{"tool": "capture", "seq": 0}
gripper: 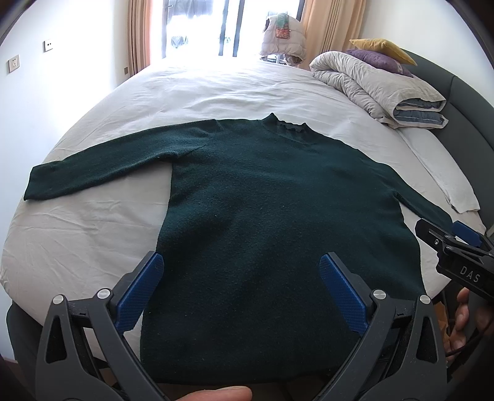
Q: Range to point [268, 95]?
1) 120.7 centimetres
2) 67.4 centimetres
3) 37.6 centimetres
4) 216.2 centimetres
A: 2) 67.4 centimetres
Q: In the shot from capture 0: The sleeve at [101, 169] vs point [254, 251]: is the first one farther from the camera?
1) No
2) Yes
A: 2) Yes
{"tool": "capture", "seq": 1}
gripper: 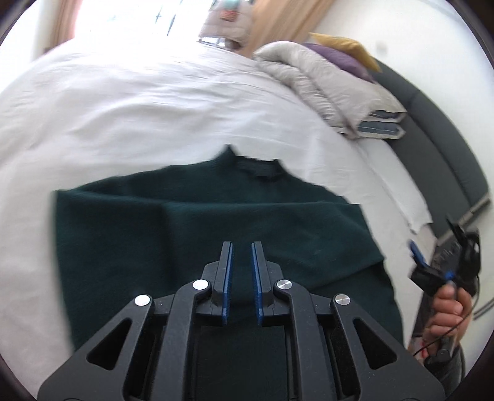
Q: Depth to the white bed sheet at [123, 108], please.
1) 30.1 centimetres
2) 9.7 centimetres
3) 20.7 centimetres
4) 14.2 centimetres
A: 1) 30.1 centimetres
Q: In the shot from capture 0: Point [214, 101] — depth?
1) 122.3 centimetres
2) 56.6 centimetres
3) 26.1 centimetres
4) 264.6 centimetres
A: 2) 56.6 centimetres
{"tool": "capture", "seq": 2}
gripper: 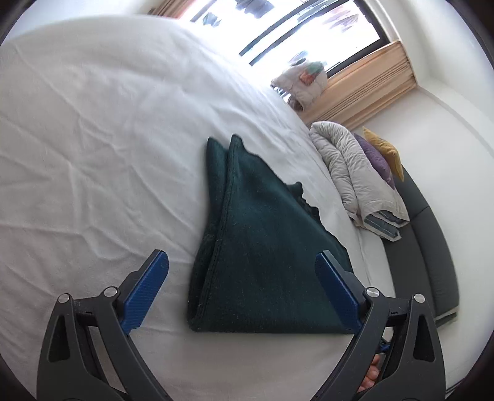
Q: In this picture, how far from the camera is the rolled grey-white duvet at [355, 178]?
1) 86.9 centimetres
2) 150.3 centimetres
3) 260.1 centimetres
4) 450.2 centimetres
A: 2) 150.3 centimetres
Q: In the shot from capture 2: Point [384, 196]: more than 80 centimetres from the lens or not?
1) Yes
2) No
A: 1) Yes
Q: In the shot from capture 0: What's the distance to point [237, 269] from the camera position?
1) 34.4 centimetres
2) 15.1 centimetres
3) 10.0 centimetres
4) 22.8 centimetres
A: 4) 22.8 centimetres
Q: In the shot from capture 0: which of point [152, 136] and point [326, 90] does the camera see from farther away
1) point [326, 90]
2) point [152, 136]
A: 1) point [326, 90]
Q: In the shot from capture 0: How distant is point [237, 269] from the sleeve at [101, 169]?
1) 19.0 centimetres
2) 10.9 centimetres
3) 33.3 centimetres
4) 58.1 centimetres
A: 3) 33.3 centimetres
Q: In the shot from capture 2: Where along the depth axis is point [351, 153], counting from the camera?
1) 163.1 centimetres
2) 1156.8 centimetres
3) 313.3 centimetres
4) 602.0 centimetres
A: 1) 163.1 centimetres
